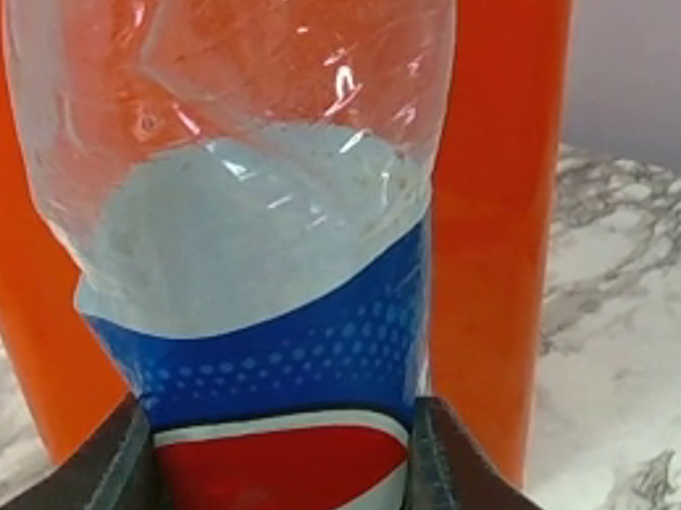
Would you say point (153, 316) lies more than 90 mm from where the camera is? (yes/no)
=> yes
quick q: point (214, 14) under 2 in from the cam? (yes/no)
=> no
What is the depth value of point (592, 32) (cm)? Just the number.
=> 83.5
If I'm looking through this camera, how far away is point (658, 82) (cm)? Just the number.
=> 81.8
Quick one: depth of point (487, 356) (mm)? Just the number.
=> 464
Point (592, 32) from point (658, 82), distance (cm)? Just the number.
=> 6.7
